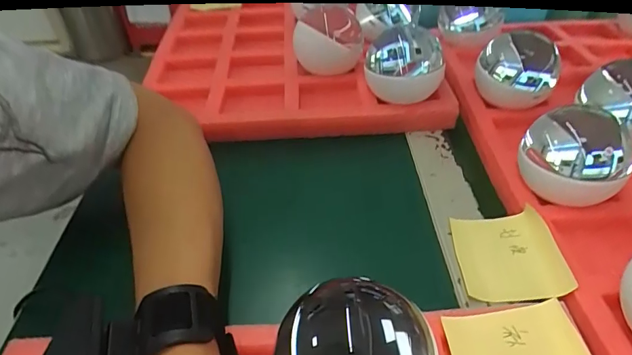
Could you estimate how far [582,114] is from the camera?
0.356 m

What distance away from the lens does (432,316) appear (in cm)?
25.3

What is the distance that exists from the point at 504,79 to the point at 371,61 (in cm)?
12.6

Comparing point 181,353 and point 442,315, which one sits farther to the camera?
point 442,315

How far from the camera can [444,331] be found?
0.248 meters

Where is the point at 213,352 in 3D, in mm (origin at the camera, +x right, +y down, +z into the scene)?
(-49, 83, 206)

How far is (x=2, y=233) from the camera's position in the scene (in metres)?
1.212

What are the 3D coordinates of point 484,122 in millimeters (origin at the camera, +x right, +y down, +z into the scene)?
(171, -56, 438)

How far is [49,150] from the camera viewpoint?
0.902 feet

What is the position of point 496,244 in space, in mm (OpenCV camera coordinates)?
(135, 50, 323)

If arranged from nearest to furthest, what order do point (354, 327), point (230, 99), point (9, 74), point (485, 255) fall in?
1. point (354, 327)
2. point (9, 74)
3. point (485, 255)
4. point (230, 99)

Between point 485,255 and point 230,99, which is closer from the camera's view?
point 485,255

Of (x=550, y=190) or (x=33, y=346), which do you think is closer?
(x=33, y=346)

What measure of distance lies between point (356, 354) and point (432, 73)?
0.935ft

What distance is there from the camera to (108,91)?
31.2 centimetres

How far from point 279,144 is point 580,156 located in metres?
0.256

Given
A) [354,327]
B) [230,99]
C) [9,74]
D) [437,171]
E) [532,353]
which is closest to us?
[354,327]

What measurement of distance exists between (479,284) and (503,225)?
0.207 ft

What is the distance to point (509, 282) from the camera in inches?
11.56

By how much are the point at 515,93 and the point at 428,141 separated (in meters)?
0.090

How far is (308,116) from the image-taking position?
0.420 metres

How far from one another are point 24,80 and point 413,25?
0.405 metres

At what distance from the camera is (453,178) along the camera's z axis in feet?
1.240
